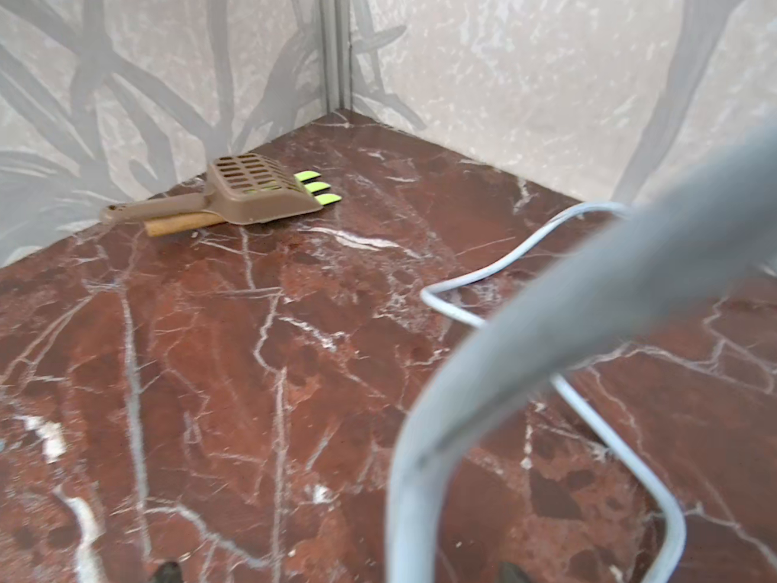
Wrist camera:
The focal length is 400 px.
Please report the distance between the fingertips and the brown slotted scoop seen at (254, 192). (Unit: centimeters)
Something like 33.2 cm.
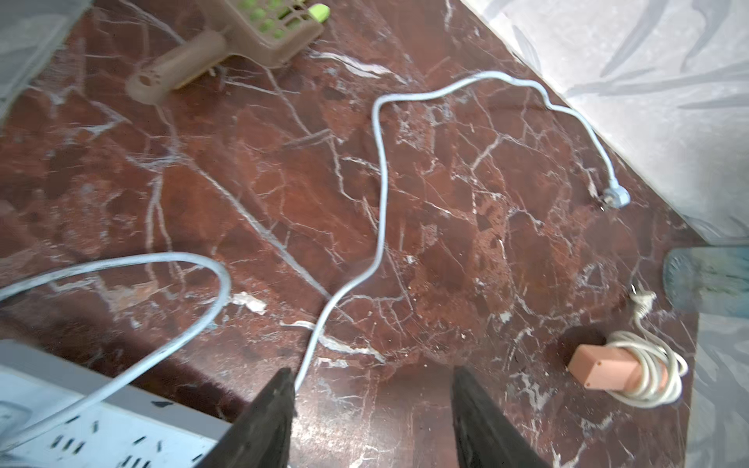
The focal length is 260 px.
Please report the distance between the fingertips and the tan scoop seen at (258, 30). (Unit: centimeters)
Something like 28.1 cm.
